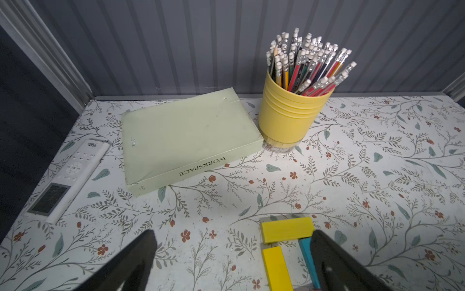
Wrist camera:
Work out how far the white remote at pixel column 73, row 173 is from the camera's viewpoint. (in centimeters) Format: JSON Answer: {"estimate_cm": 30.7}
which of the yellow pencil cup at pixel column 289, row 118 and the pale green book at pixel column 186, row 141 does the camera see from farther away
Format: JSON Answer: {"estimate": "pale green book"}
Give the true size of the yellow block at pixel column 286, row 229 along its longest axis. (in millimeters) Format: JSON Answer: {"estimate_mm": 92}
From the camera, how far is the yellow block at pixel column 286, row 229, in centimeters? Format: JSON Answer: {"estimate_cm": 27.4}
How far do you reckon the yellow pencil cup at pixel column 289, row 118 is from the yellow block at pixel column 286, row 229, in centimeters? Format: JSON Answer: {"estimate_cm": 17.7}
